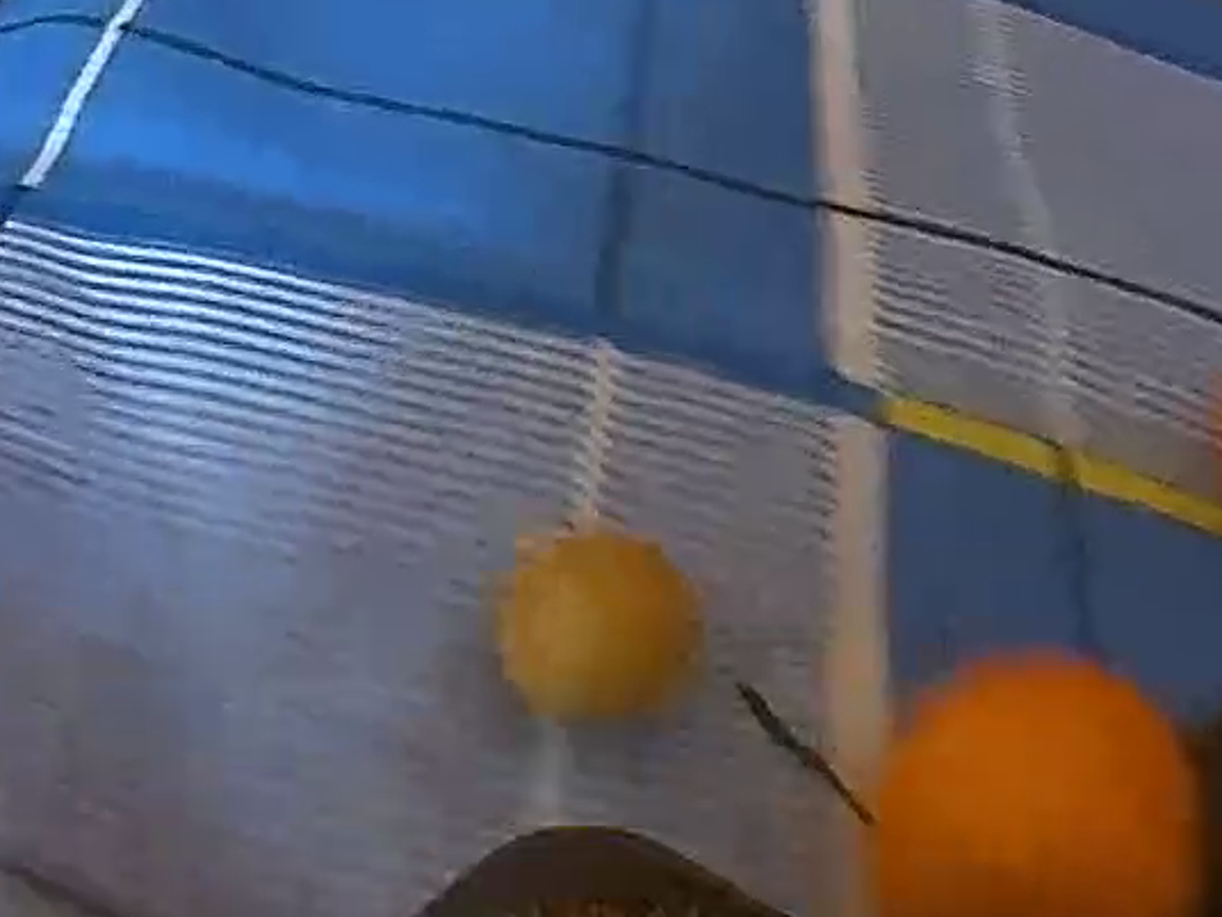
Operator: To get the blue checked cloth at (226, 190) over to the small yellowish fruit at (593, 612), would it have to go right or left in the image?
A) left B) right
Robot: B)
Operator: Which way, up or down in the image, would the blue checked cloth at (226, 190) have to slide to end up at the small yellowish fruit at (593, 612)?
A) up B) down
Robot: B)
Operator: Does the small yellowish fruit at (593, 612) come in narrower than 1 cm?
A) Yes B) No
Robot: B)
